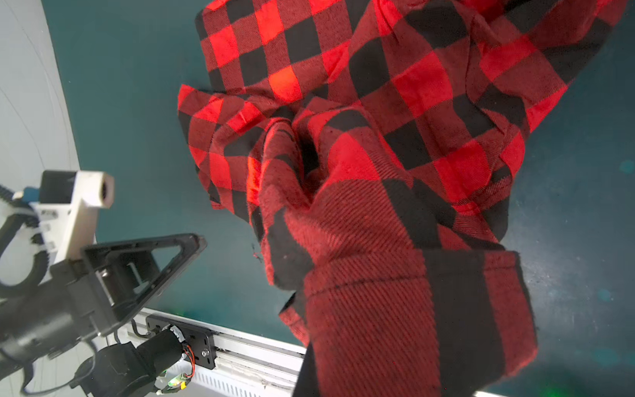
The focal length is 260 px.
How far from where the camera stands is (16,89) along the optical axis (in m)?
0.557

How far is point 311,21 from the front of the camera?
29.5cm

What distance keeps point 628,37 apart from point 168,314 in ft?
2.413

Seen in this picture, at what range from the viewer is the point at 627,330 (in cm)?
21.4

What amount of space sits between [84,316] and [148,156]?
34.7 cm

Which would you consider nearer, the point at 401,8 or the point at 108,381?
the point at 401,8

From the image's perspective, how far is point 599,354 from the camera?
8.87 inches

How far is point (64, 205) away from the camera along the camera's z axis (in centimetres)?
24.1

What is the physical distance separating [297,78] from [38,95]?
26.10 inches

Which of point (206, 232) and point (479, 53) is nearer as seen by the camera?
point (479, 53)

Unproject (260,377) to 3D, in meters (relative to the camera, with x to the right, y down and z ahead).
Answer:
(-0.095, 0.279, 0.439)

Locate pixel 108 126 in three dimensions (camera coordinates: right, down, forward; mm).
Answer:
(-433, -140, 543)

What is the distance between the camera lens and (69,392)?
376 mm

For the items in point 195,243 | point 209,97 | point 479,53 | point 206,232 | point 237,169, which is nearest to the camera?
point 479,53

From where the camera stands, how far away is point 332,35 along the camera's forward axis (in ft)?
0.944

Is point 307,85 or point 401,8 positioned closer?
point 401,8

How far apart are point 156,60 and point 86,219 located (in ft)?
1.022

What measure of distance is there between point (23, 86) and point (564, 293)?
0.971 meters

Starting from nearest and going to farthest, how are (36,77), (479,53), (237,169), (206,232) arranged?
(479,53) → (237,169) → (206,232) → (36,77)

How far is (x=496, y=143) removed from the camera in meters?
0.204

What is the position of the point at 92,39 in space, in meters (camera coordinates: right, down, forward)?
(-0.452, -0.299, 0.521)

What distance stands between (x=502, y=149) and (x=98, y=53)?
0.707 metres

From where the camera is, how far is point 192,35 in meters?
0.391
